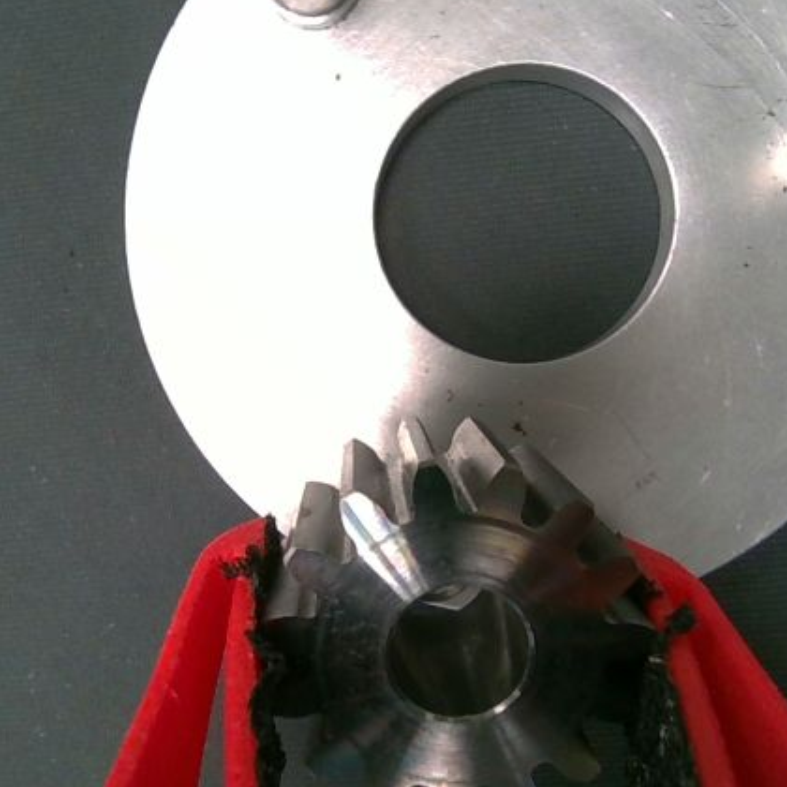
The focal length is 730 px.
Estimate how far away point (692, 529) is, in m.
0.120
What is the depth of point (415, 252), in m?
0.125
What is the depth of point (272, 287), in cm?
12.1
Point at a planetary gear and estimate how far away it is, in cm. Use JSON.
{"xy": [461, 643], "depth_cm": 7.8}
